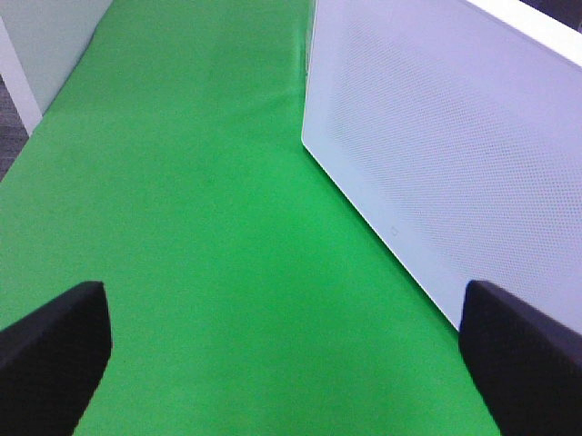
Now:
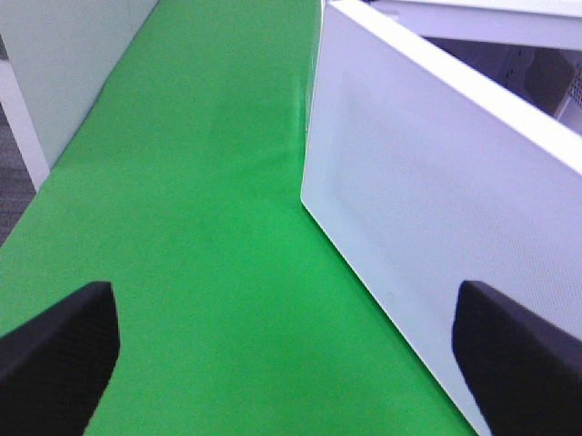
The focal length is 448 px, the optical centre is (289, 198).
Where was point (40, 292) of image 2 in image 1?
[37, 233]
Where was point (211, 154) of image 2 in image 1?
[208, 99]
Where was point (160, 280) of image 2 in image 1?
[159, 220]
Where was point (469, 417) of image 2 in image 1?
hidden
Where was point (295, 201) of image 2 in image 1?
[295, 143]
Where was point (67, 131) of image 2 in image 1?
[59, 77]
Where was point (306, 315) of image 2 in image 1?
[308, 253]
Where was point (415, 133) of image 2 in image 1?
[421, 50]
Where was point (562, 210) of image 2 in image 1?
[577, 114]
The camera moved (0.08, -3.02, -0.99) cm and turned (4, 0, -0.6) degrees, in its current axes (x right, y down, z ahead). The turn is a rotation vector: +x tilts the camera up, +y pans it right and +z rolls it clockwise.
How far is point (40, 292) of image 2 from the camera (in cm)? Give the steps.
Match in image 1: (37, 233)
Lens distortion: small
Without the rotation = (37, 233) rotated by (-4, 0, 0.6) degrees = (35, 262)
Shift in y = 262 - 292 = -30 px
Pixels from centre = 262 - 198 = 64 px
Depth = (focal length × move down - pixels from centre × move ahead) / shift = (448 × (-3.02) - 64 × (-0.99)) / (-30) = (-1352.96 - (-63.36)) / (-30) = -1289.6 / (-30) = 43.0 cm
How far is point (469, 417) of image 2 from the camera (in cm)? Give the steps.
Match in image 1: hidden, so can't triangulate
Depth by eye ≈ 35.7 cm
